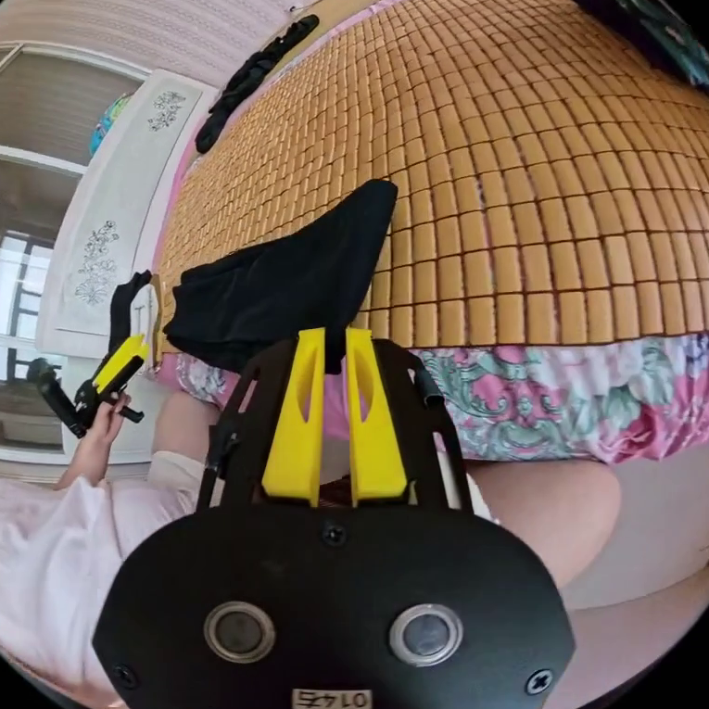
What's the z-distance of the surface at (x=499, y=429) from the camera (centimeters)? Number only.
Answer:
17.3
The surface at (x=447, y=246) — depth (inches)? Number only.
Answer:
7.5
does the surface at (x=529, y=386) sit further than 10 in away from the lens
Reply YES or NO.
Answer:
NO
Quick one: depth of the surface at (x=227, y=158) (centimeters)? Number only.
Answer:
50.4
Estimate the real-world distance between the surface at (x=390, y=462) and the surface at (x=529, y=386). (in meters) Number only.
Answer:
0.143
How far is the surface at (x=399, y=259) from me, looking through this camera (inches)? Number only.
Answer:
8.5
